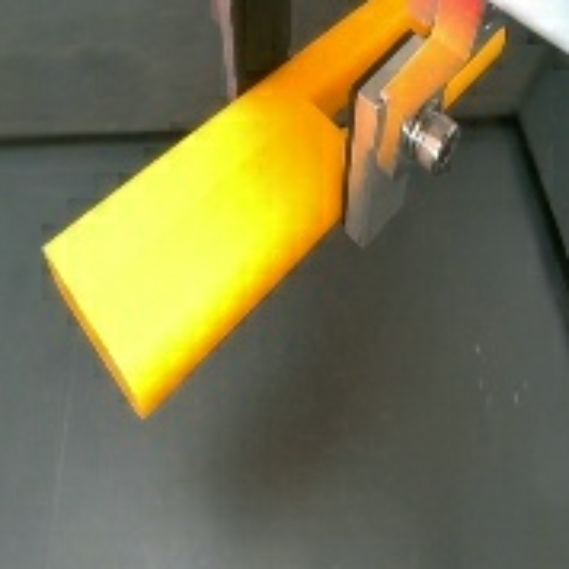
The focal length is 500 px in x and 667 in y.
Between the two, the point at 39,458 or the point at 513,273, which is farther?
the point at 513,273

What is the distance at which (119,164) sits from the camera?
29.2 centimetres

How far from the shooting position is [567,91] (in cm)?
27.7

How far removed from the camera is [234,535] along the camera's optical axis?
0.690ft

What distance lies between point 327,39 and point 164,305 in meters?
0.087

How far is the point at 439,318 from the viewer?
0.826 feet

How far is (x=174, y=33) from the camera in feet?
0.918

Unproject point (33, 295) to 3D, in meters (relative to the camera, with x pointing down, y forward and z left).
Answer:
(0.004, 0.256, 0.129)

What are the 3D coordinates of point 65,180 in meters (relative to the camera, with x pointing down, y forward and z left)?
(-0.045, 0.287, 0.127)

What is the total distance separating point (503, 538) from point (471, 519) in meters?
0.014

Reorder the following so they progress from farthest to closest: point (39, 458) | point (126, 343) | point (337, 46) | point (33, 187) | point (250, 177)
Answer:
point (33, 187)
point (39, 458)
point (337, 46)
point (250, 177)
point (126, 343)

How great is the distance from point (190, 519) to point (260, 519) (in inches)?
1.16

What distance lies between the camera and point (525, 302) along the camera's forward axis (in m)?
0.256

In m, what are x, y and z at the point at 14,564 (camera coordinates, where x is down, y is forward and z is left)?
(0.085, 0.205, 0.109)

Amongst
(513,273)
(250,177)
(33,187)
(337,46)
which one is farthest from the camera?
(33,187)

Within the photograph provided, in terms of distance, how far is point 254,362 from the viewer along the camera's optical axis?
9.51 inches

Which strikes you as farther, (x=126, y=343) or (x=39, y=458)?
(x=39, y=458)

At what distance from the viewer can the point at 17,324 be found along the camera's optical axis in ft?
0.817

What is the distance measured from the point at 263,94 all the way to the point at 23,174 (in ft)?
0.680

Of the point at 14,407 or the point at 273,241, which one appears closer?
the point at 273,241

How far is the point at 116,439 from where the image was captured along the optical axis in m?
0.226

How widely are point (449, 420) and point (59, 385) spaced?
0.182 m
